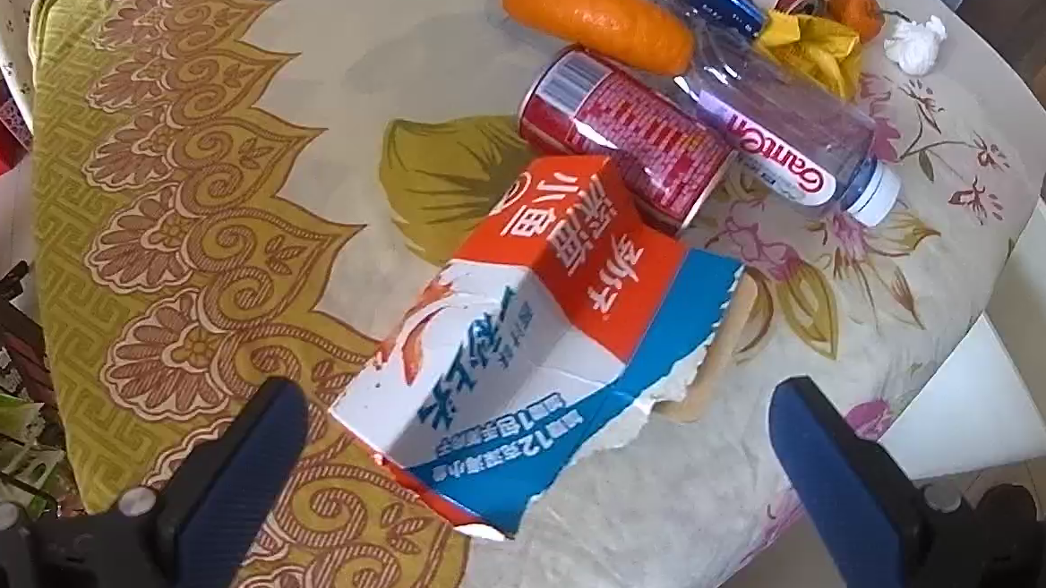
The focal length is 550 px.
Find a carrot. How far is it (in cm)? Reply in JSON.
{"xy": [597, 19], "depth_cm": 22.1}
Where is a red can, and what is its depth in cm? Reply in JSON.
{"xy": [633, 140], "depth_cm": 21.1}
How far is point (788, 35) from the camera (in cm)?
23.5
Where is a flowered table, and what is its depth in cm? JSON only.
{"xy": [221, 166], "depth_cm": 23.1}
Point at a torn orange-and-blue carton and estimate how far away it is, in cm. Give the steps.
Position in the image: (535, 328)
Opposite edges: (444, 268), (622, 417)
Apparent size = sqrt((622 - 444)^2 + (417 - 268)^2) = 232 px
True size: about 7.4 cm
Distance from the camera = focal length * true size / apparent size = 550 * 7.4 / 232 = 17.5 cm
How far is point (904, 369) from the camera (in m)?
0.223
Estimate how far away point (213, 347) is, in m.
0.189
